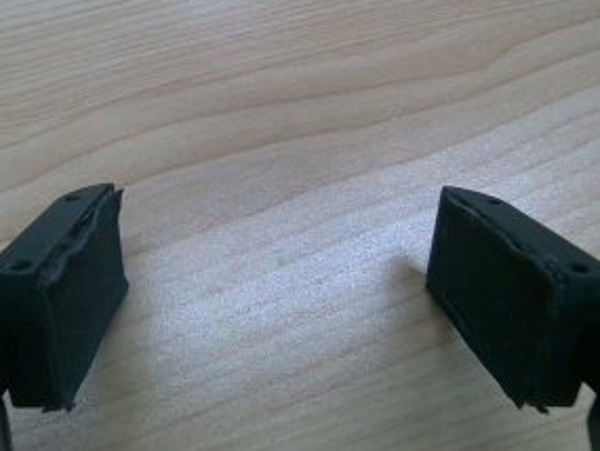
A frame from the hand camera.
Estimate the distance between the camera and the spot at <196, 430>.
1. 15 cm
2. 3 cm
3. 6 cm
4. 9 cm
4
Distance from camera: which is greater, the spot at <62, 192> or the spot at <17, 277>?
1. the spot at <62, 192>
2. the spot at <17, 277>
1
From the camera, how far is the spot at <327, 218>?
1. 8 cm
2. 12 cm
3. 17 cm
2
